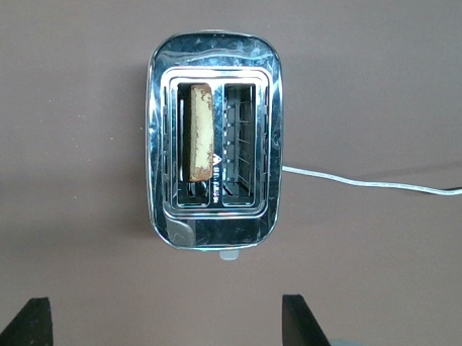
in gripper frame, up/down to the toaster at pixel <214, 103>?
Looks like 9.1cm up.

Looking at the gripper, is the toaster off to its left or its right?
Right, judging by the image.

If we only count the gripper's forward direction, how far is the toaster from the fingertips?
Approx. 29.1cm.

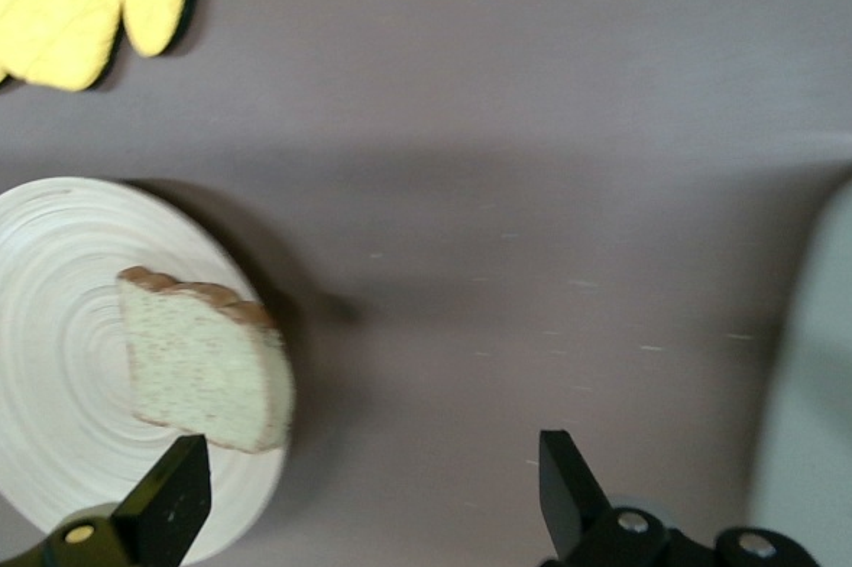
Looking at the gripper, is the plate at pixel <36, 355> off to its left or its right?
Left, judging by the image.

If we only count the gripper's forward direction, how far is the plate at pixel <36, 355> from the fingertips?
Approx. 27.8cm.

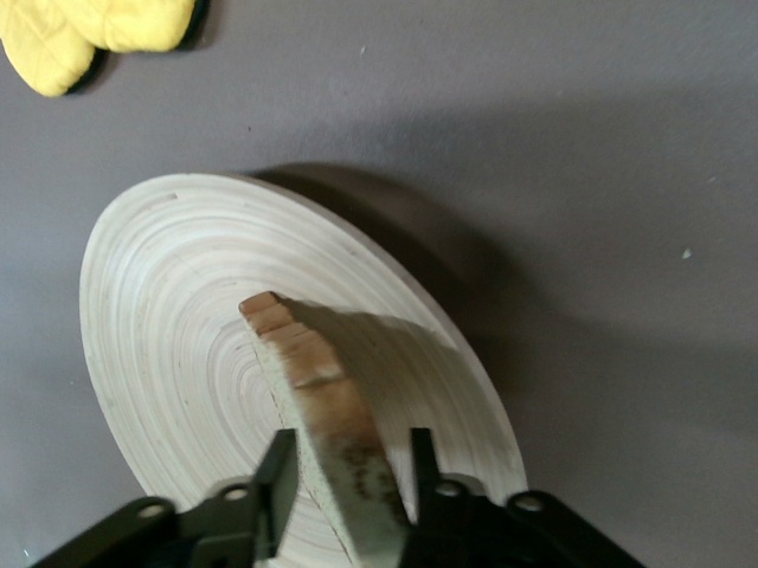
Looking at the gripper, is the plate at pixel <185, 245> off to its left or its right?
Left, judging by the image.

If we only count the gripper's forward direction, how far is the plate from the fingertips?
Approx. 9.2cm.

